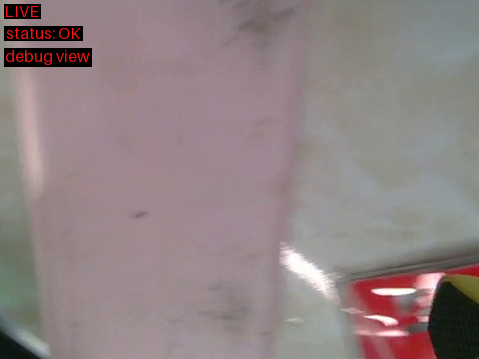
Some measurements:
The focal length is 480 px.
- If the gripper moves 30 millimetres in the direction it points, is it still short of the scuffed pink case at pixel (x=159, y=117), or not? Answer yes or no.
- yes
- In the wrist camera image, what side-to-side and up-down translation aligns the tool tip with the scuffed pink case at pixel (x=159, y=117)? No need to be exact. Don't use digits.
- left by ten millimetres, up by six millimetres
